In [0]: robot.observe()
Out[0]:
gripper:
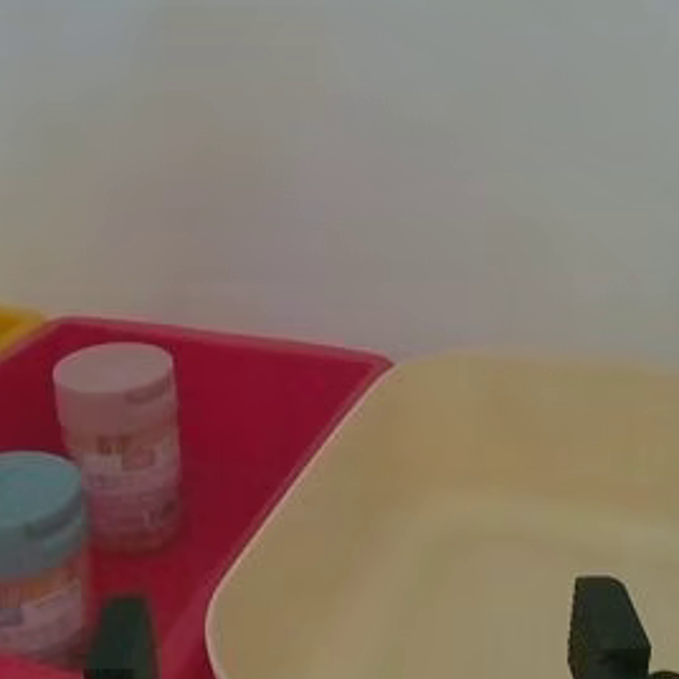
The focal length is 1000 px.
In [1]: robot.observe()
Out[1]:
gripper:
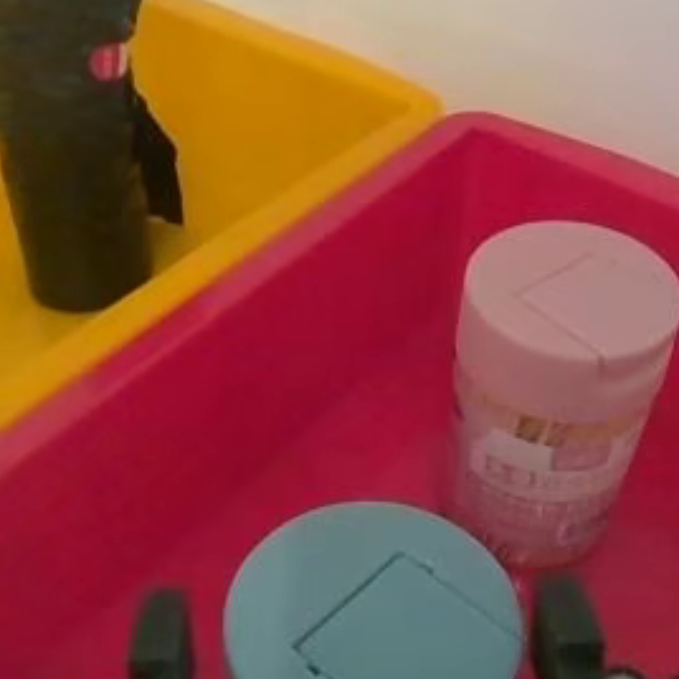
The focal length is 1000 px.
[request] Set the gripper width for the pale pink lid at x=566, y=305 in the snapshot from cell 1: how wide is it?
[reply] It measures about 0.045 metres.
